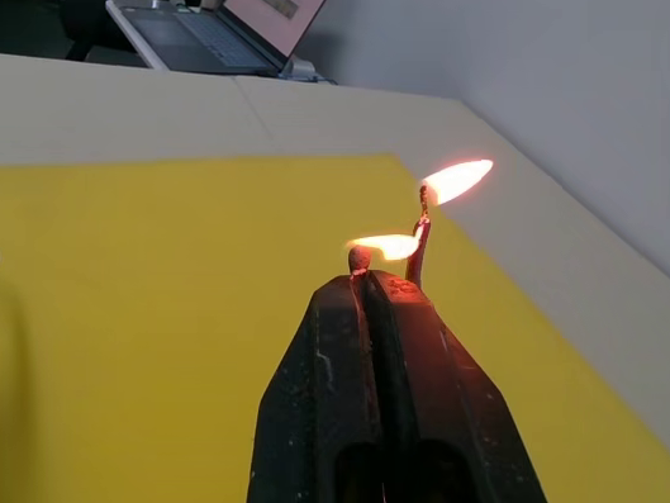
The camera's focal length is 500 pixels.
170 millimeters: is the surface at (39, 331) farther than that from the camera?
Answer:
yes
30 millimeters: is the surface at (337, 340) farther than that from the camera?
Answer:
yes
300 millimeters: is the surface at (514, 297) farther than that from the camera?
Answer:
yes
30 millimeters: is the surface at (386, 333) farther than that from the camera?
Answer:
yes
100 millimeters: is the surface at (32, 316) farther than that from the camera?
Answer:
yes
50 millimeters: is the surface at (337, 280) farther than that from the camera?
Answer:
yes
